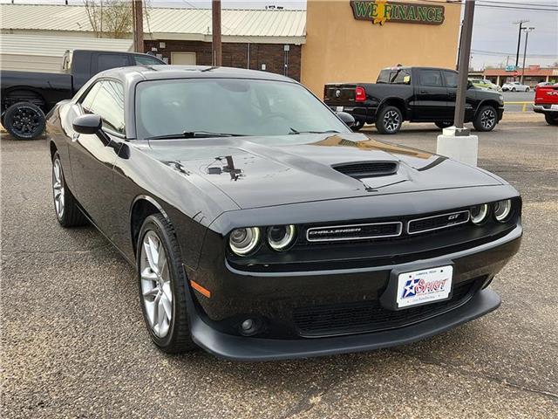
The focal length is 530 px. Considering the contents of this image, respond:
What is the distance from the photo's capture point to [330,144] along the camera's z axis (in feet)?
10.7

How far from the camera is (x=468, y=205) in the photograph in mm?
2488

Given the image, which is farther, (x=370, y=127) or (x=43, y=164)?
(x=370, y=127)

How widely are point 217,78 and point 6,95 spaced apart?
8.49m

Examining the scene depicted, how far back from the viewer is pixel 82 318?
3070mm

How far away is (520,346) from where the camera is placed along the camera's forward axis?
2.84 metres

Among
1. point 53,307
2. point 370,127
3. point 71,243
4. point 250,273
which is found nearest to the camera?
point 250,273

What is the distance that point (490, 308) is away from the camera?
2744mm

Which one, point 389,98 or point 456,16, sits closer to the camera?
point 389,98

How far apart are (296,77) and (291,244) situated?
25.6m

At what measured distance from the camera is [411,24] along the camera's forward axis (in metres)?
27.1

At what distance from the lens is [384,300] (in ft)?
7.45

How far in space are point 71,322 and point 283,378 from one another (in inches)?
52.4

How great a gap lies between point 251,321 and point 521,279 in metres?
2.44

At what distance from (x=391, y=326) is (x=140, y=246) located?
1.36 m

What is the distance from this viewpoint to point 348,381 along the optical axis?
2457 millimetres

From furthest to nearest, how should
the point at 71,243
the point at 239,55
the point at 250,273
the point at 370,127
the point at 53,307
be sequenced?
the point at 239,55, the point at 370,127, the point at 71,243, the point at 53,307, the point at 250,273

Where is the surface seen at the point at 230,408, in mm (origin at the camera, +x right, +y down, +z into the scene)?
(-205, 842, 2234)

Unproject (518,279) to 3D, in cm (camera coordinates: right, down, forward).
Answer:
(174, 51, 383)

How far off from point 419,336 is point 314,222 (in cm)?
76

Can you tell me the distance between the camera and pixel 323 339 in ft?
7.55

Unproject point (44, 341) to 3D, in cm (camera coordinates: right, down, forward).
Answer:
(-124, 70, 279)

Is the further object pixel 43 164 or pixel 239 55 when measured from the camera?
pixel 239 55
